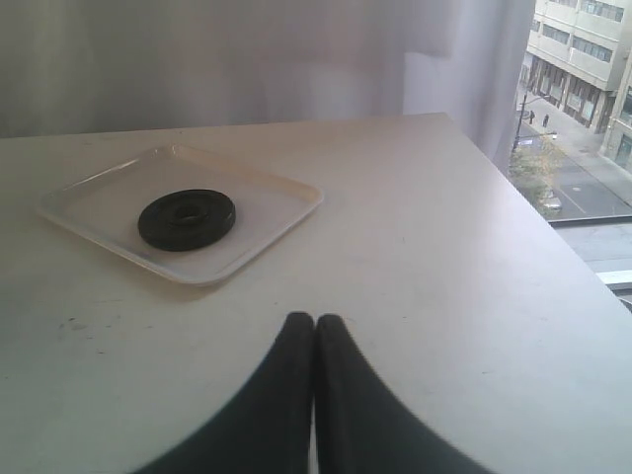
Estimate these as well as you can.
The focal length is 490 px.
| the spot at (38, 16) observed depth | 650mm. |
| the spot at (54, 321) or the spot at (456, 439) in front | The spot at (456, 439). |
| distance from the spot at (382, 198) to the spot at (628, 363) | 263mm. |
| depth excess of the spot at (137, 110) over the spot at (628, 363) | 411mm. |
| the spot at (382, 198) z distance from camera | 517mm. |
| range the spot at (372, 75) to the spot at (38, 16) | 467mm. |
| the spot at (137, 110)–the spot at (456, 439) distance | 635mm. |
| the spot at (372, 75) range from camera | 742mm. |
